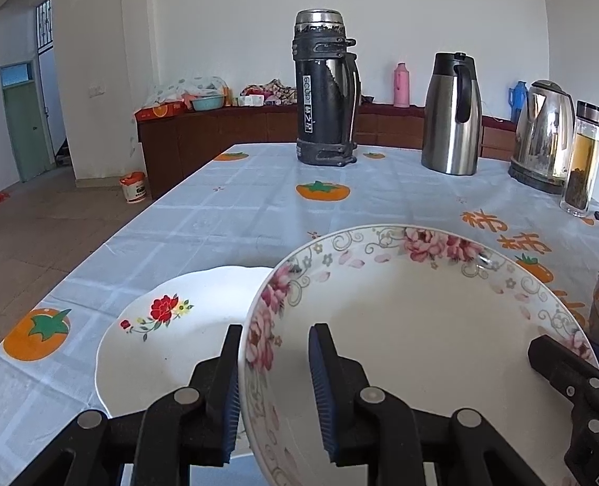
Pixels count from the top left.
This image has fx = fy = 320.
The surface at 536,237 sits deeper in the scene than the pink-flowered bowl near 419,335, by 8.8 inches.
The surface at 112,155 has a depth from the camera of 121.1 inches.
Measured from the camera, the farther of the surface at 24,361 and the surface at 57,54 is the surface at 57,54.
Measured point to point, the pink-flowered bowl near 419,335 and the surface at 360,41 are 105.7 inches apart.
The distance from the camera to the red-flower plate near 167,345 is 8.9 inches.
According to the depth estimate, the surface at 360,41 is 87.1 inches from the camera.
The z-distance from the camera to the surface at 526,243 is 14.3 inches.
